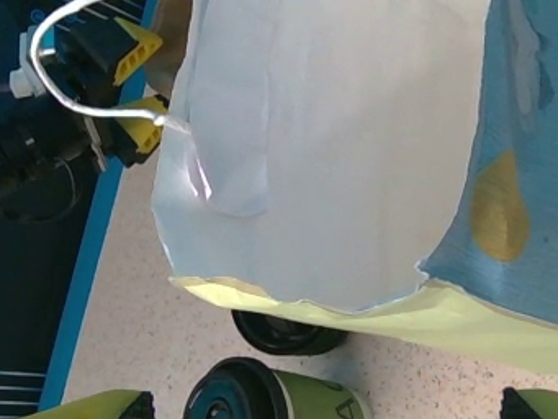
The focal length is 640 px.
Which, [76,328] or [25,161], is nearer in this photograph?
[25,161]

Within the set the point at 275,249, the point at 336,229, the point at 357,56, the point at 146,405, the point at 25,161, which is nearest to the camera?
the point at 146,405

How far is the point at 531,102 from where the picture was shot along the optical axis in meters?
0.191

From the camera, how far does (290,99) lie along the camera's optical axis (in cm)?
29.9

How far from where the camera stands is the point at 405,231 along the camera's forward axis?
1.103 feet

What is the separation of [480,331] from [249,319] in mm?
297

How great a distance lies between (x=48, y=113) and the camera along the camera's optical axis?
509 millimetres

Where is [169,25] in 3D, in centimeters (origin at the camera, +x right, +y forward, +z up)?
(-10.0, 58.7, 16.9)

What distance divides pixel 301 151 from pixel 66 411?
0.722 feet

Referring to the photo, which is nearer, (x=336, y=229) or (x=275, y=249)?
(x=275, y=249)

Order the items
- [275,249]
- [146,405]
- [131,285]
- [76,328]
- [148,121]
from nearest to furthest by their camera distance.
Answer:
[146,405] < [275,249] < [148,121] < [131,285] < [76,328]

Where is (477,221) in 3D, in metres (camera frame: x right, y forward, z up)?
(0.051, 0.162, -0.003)

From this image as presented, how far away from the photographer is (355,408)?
456 millimetres

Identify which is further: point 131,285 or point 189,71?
point 131,285

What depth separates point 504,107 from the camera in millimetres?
169

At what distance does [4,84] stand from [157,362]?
1.287 feet

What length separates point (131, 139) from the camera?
558 mm

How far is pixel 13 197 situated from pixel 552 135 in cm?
45.3

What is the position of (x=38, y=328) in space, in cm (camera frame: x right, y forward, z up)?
(-31.3, 86.0, -15.4)

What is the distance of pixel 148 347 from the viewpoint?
695 millimetres

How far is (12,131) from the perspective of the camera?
1.630 feet

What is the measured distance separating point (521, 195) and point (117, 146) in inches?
17.18

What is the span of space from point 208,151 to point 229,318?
371 millimetres
